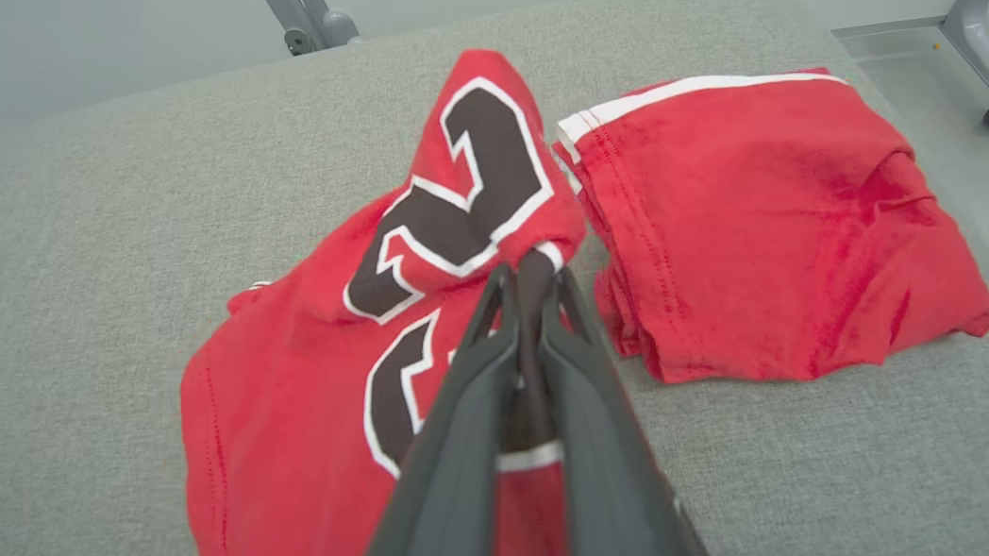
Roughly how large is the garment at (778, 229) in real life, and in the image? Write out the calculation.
Real span ≈ 14.9 cm
Endpoints: (739, 77), (816, 376)
Apparent span = √((816 − 739)² + (376 − 77)²) = 309 px
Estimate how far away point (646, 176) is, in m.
0.217
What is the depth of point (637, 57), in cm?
32.4
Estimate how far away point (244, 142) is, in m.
0.331
